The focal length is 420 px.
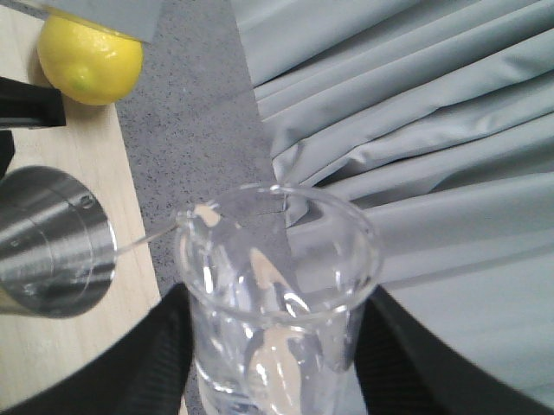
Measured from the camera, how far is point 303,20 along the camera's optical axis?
0.64 metres

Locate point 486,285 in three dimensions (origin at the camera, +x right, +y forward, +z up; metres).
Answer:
(0.282, 0.586, -0.120)

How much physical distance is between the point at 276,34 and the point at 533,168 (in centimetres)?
40.8

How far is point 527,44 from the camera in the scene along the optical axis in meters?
0.51

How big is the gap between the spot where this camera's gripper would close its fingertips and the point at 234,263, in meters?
0.02

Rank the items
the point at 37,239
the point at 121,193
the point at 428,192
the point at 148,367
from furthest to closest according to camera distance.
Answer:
the point at 428,192 → the point at 121,193 → the point at 37,239 → the point at 148,367

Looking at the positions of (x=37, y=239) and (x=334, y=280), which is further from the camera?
(x=334, y=280)

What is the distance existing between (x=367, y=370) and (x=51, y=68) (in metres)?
0.27

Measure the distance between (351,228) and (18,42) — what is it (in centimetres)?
26.0

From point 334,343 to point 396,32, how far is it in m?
0.59

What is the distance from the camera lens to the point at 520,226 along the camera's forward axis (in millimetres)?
554

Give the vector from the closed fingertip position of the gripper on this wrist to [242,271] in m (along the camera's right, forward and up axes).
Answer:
(-0.012, 0.013, 0.009)

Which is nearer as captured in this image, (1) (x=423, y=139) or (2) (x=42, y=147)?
(2) (x=42, y=147)

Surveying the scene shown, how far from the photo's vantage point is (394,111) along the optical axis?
0.57 m

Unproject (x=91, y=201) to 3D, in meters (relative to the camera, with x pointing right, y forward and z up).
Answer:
(-0.065, 0.147, -0.001)

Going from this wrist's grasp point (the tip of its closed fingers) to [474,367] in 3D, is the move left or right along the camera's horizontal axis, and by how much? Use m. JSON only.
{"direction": "right", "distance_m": 0.034}

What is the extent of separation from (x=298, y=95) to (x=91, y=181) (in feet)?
1.30

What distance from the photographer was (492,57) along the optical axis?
20.73 inches

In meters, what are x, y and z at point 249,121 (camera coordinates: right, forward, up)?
(-0.045, 0.632, 0.115)

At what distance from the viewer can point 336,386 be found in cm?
11.6

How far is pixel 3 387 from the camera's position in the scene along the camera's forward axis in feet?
0.73

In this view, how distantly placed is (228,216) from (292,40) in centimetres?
58.3

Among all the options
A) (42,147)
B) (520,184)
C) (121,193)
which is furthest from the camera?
(520,184)

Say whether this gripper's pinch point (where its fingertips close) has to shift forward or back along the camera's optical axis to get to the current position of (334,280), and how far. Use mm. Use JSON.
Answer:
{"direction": "forward", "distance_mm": 44}

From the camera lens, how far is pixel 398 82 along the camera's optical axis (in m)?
0.58

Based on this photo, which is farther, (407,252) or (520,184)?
(407,252)

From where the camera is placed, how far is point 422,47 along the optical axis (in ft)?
1.85
